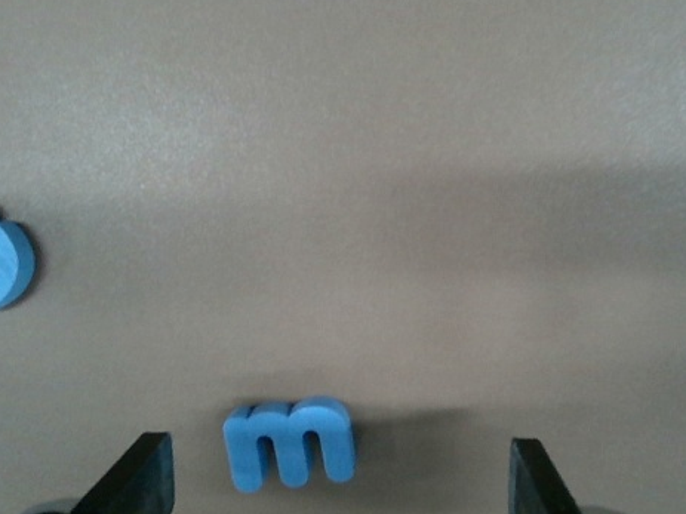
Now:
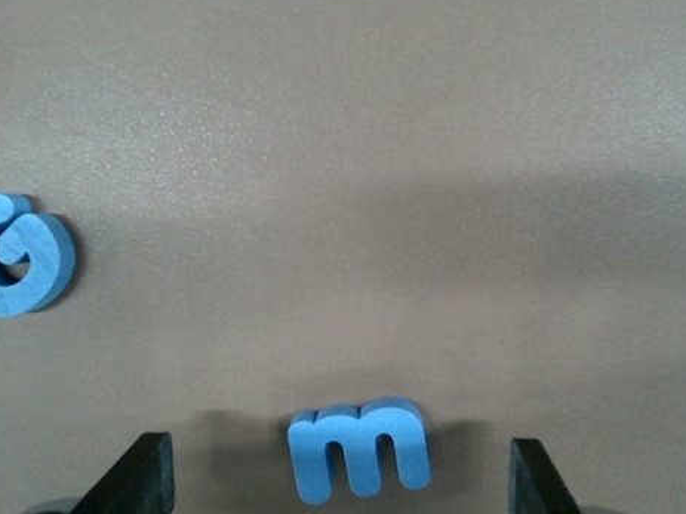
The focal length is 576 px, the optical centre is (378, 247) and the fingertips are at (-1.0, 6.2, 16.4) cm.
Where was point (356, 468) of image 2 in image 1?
[285, 461]
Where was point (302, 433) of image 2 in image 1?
[236, 428]
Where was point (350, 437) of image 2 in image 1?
[280, 433]
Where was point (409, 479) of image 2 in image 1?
[334, 472]
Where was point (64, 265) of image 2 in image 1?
[23, 270]
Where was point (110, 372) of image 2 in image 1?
[67, 366]
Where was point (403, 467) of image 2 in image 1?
[329, 461]
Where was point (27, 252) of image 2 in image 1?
out of view
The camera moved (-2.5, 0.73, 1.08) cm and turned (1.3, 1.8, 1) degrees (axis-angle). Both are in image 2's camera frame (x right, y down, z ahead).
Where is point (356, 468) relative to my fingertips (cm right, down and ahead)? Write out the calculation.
Match in image 1: (285, 461)
Lens distortion: small
With the camera's turn undone = (285, 461) rotated by (-1.3, -1.8, -1) degrees = (269, 479)
Shift in x = 269 - 356 = -87 px
Pixels from centre = 269 - 378 = -109 px
Depth = (focal length × move right - pixels from centre × move ahead) / shift = (576 × (-2.5) - (-109) × 1.08) / (-87) = (-1440 - (-117.72)) / (-87) = -1322.28 / (-87) = 15.2 cm
Right of the camera = (x - centre x) × depth / focal length = (356 - 378) × 15.2 / 576 = -0.6 cm
Down from the camera = (y - centre y) × depth / focal length = (468 - 247) × 15.2 / 576 = 5.8 cm
From the fingertips = (right, down, depth) - fingertips = (-0.6, 5.8, 15.2) - (-1.0, 6.2, 16.4) = (0.4, -0.4, -1.2) cm
Between the fingers? yes
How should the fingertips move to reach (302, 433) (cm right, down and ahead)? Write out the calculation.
Match in image 1: (236, 428)
Lens distortion: small
With the camera's turn undone = (236, 428) rotated by (-1.3, -1.8, -1) degrees = (219, 447)
Shift in x = 219 - 302 = -83 px
Pixels from centre = 219 - 378 = -159 px
Depth = (focal length × move right - pixels from centre × move ahead) / shift = (576 × (-2.5) - (-159) × 1.08) / (-83) = (-1440 - (-171.72)) / (-83) = -1268.28 / (-83) = 15.3 cm
Right of the camera = (x - centre x) × depth / focal length = (302 - 378) × 15.3 / 576 = -2.0 cm
Down from the camera = (y - centre y) × depth / focal length = (433 - 247) × 15.3 / 576 = 4.9 cm
From the fingertips = (right, down, depth) - fingertips = (-2.0, 4.9, 15.3) - (-1.0, 6.2, 16.4) = (-1.0, -1.3, -1.1) cm
Between the fingers? maybe
